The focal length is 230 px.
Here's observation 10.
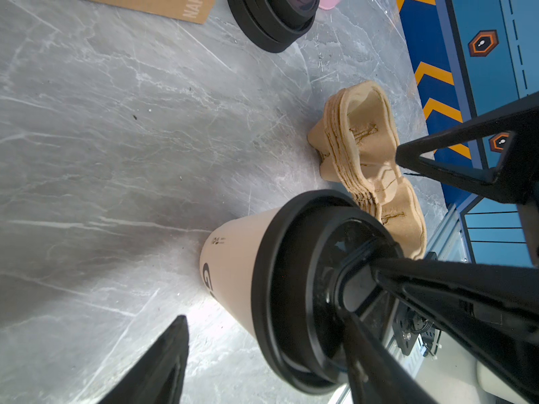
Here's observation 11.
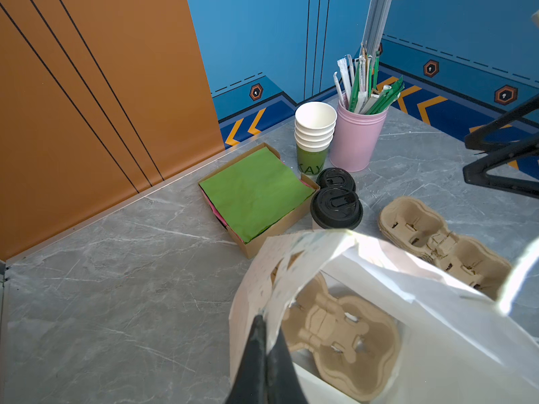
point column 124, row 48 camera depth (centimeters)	43
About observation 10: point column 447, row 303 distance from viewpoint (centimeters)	11
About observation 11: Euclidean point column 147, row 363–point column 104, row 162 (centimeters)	42
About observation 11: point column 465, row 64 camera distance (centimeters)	62
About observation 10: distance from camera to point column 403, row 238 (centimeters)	30
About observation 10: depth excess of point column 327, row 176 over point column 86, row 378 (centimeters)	14
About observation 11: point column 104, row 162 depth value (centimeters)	53
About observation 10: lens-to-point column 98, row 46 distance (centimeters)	15
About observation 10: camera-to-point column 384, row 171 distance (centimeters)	26
